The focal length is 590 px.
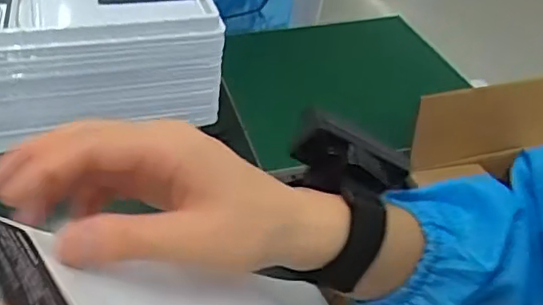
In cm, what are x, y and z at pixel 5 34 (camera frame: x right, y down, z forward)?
(-21.8, -9.7, 46.3)

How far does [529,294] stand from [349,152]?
133 millimetres

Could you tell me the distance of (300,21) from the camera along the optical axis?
184.0 centimetres

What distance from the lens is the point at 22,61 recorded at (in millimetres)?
478

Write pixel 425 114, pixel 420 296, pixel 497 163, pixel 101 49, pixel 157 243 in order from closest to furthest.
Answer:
pixel 157 243, pixel 420 296, pixel 101 49, pixel 425 114, pixel 497 163

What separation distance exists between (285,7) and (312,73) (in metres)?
0.162

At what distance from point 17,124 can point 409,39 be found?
3.086 feet

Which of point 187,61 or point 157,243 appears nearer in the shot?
point 157,243

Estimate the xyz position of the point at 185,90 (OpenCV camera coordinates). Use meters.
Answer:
(-0.082, -0.059, 0.555)

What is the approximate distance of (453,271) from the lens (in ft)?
1.166

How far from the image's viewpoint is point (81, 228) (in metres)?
0.251

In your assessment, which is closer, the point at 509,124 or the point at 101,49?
the point at 101,49

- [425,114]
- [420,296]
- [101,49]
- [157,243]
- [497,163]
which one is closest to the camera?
[157,243]

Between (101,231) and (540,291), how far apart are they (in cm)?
25.7

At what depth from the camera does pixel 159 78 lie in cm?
53.6

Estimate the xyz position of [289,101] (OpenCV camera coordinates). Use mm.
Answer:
(39, -113, 1298)

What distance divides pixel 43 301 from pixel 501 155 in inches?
37.40

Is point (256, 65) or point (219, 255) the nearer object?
point (219, 255)

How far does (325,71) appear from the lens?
1.269 metres

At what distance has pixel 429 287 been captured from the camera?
359 millimetres

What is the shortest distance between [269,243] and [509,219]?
16.1cm

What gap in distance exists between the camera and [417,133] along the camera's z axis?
940 millimetres

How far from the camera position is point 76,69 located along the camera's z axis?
0.500 metres
